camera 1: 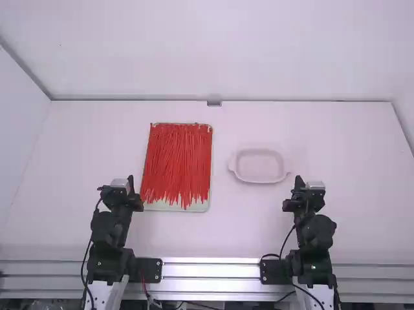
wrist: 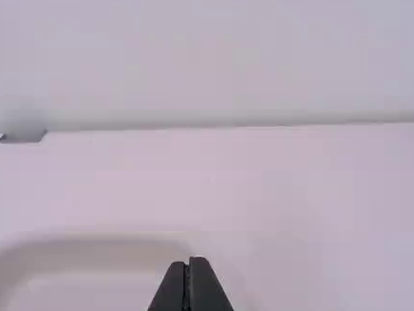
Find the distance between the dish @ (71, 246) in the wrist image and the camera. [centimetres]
32.8 centimetres

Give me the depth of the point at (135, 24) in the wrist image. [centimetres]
51.2 centimetres

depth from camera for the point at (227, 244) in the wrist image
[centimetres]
37.2 centimetres

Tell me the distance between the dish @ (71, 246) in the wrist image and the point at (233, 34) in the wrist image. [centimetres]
36.3 centimetres

